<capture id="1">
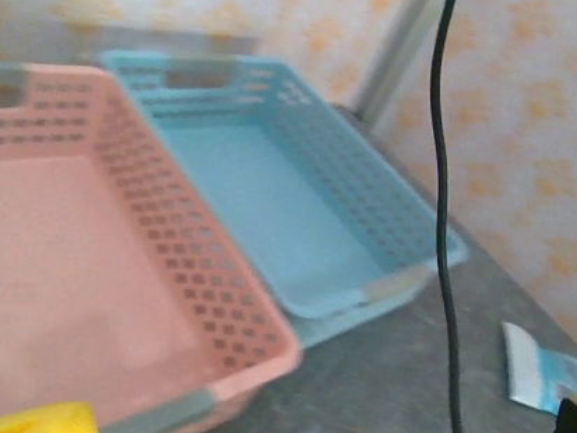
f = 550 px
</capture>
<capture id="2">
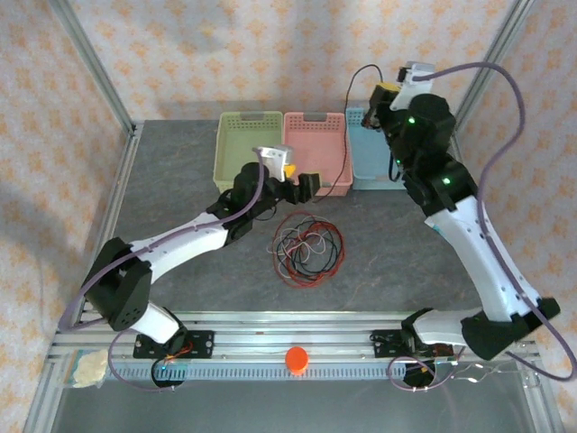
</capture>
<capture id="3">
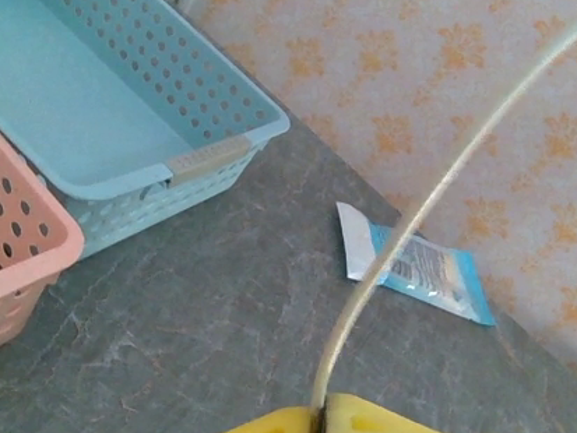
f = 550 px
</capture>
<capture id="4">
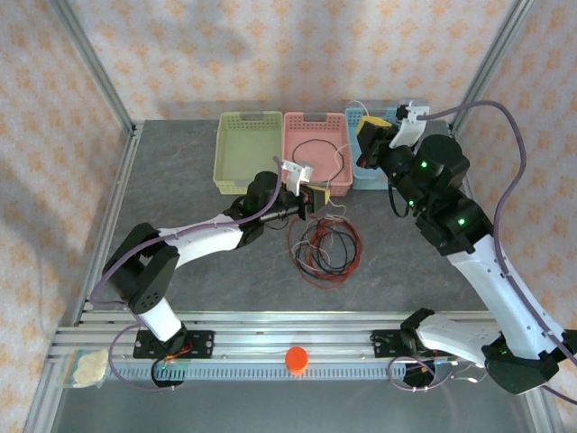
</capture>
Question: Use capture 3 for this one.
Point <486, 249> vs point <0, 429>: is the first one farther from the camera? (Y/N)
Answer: Y

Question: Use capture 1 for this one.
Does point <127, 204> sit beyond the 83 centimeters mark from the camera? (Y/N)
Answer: N

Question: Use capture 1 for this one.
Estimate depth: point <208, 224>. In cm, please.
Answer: 37.4

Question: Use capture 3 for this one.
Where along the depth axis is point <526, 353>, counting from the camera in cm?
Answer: 52.7

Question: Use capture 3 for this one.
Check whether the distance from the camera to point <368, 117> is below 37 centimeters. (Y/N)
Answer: N

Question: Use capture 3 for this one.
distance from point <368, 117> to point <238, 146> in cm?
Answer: 31.8

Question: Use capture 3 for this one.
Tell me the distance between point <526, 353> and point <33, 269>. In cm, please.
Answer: 46.6

